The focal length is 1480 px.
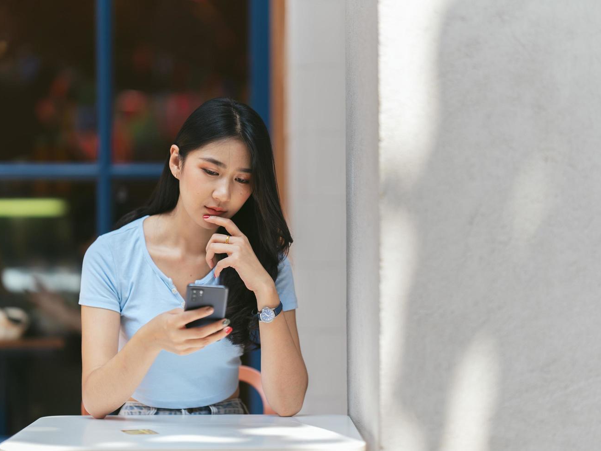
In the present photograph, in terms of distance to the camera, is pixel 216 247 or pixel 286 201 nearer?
pixel 216 247

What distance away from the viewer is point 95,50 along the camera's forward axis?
19.5 ft

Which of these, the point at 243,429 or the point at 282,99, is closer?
the point at 243,429

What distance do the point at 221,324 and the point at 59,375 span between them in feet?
11.2

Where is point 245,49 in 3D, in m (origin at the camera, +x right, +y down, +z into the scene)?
(-0.22, -0.71, 6.03)

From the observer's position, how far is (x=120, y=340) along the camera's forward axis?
3794mm

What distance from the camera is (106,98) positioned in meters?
5.91

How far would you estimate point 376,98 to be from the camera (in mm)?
2454

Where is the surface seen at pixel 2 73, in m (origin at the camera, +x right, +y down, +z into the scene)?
(-1.22, -0.62, 6.05)

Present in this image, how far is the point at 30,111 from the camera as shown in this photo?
239 inches

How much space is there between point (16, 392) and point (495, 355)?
156 inches

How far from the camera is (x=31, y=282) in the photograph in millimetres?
6033

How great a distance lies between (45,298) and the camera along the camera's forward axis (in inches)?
238

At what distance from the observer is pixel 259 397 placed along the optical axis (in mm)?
5847

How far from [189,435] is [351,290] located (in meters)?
0.69

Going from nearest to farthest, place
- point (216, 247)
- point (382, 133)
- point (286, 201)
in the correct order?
point (382, 133)
point (216, 247)
point (286, 201)

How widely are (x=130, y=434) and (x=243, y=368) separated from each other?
191 centimetres

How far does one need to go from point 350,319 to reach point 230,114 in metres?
0.68

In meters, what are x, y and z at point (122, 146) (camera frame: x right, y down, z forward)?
(-0.72, -0.32, 5.98)

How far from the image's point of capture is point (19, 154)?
5.95 metres

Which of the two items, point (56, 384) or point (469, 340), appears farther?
point (56, 384)

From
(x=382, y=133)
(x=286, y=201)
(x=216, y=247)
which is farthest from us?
(x=286, y=201)

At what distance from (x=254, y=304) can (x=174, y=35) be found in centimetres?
255
